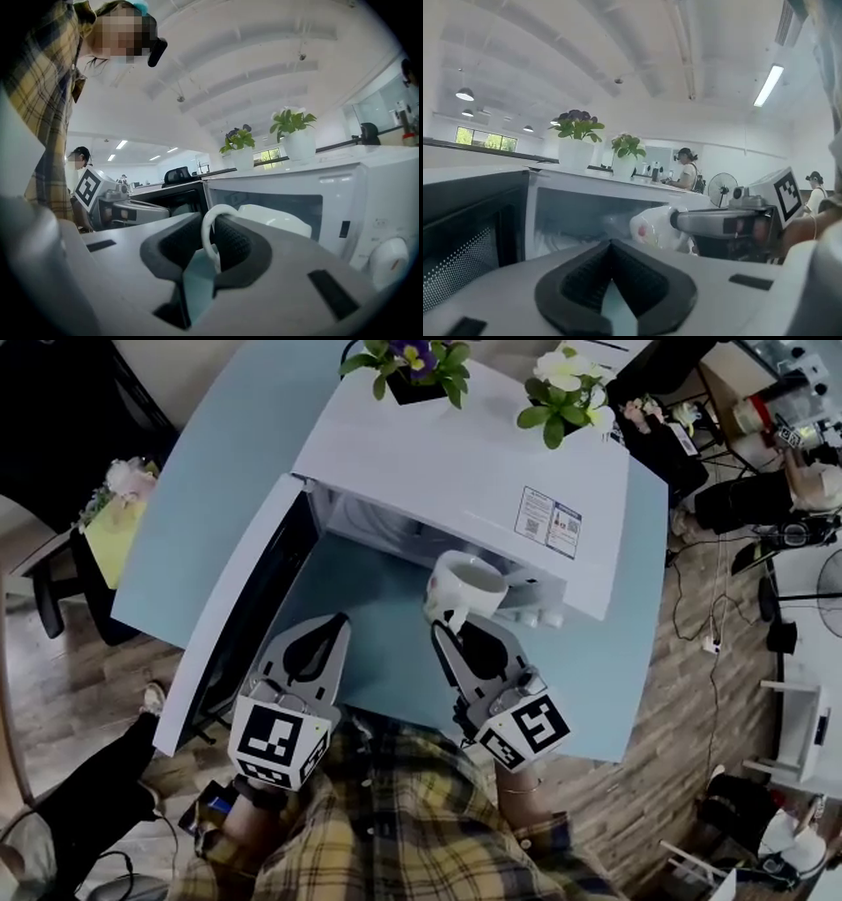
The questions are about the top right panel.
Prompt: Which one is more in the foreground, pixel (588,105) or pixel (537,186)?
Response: pixel (537,186)

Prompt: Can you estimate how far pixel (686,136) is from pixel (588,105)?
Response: 370 centimetres

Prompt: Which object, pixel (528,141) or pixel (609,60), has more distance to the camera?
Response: pixel (528,141)

